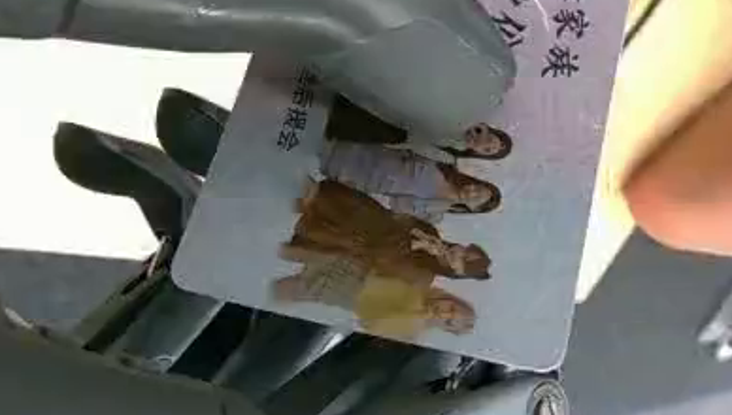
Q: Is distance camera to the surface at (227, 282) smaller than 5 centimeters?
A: No.
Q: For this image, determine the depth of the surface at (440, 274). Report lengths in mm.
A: Approximately 118 millimeters.
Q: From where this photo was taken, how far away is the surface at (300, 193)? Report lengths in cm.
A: That's 12 centimeters.
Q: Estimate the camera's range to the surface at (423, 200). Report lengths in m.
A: About 0.12 meters.
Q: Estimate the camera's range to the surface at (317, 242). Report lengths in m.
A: Roughly 0.12 meters from the viewpoint.
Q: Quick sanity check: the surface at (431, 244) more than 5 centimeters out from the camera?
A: Yes.
